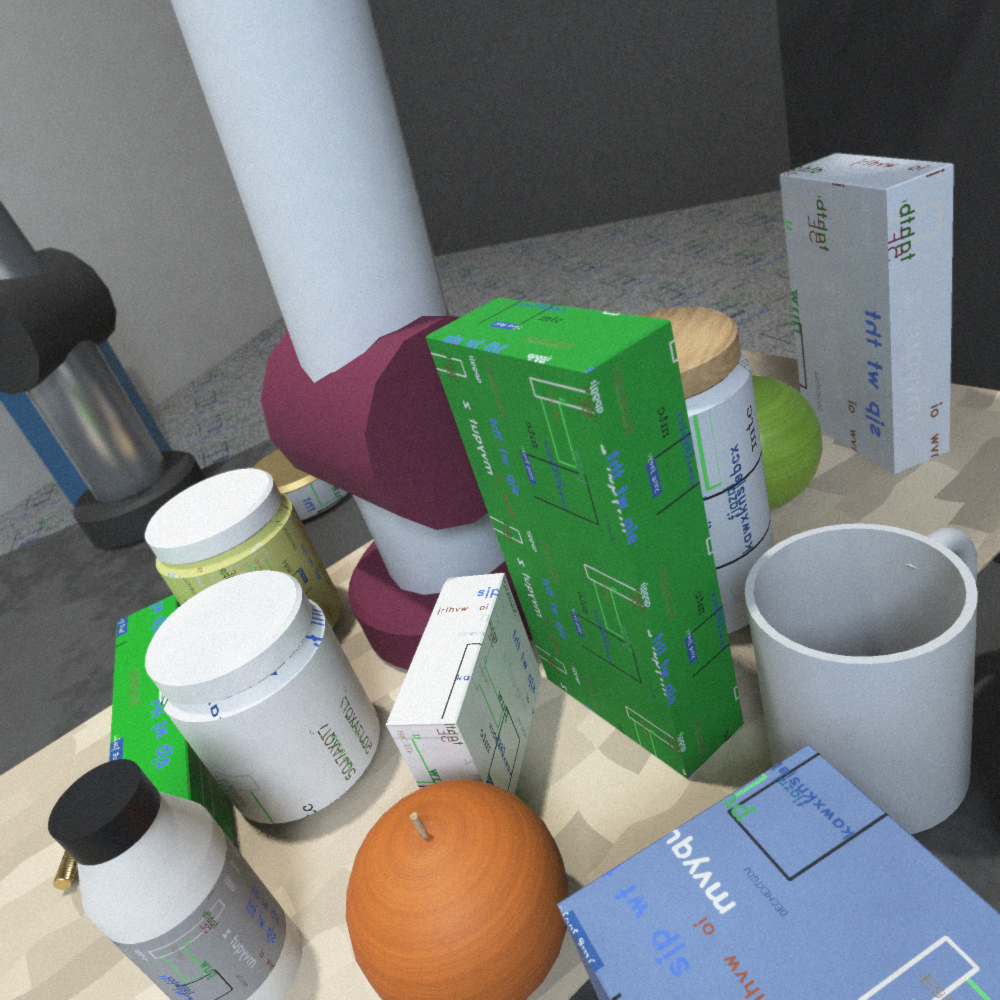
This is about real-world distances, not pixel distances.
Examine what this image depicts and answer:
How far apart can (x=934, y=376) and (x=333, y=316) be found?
12.48 inches

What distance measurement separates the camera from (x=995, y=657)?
12.82 inches

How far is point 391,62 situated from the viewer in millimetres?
3408

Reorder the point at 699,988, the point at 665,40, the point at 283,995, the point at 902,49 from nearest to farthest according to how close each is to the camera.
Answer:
the point at 699,988 → the point at 283,995 → the point at 902,49 → the point at 665,40

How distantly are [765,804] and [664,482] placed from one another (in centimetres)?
10.4

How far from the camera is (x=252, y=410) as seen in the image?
2.732m

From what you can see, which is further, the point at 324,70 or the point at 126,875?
the point at 324,70

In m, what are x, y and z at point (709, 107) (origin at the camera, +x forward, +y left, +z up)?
(3.046, -0.822, 1.541)

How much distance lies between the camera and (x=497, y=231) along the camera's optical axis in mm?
3685

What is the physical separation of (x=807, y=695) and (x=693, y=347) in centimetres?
14.2

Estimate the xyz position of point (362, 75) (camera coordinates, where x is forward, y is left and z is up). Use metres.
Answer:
(0.307, 0.054, 0.168)

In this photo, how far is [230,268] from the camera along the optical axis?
3.468 m

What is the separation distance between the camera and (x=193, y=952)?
259 millimetres

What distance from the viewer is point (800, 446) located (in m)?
0.406

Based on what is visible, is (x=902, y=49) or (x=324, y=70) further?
(x=902, y=49)

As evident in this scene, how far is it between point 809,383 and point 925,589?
9.49 inches

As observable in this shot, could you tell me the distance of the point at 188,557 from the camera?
408 mm

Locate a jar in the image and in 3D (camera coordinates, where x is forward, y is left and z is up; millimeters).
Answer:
[264, 695], at (318, 97, -80)
